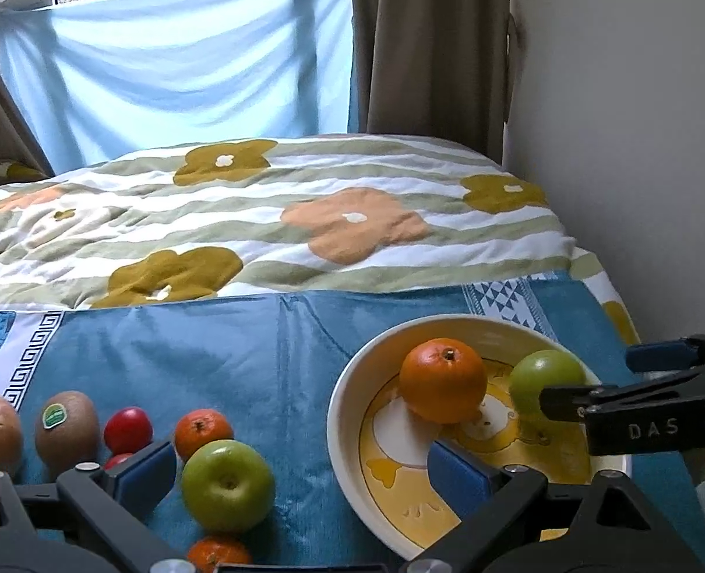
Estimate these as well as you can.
What's the depth of the spot at (324, 446) in this frame? Roughly is fine. Answer in a sentence. The estimated depth of the spot at (324, 446) from the camera is 0.26 metres.
What depth would a depth sensor at the camera report for the spot at (134, 154)? Roughly is fine. Answer in a sentence. The z-distance from the camera to the spot at (134, 154) is 1.15 metres.
What's the z-distance of the spot at (342, 394) from the camera? Roughly is fine. Answer in a sentence. In this image, the depth of the spot at (342, 394) is roughly 0.26 metres.
Looking at this photo, what's the depth of the spot at (493, 310)? Roughly is fine. Answer in a sentence. The picture puts the spot at (493, 310) at a depth of 0.38 metres.
Can you tell me which is farther away, the spot at (295, 243) or the spot at (651, 486)? Answer in a sentence. Of the pair the spot at (295, 243) and the spot at (651, 486), the one farther out is the spot at (295, 243).
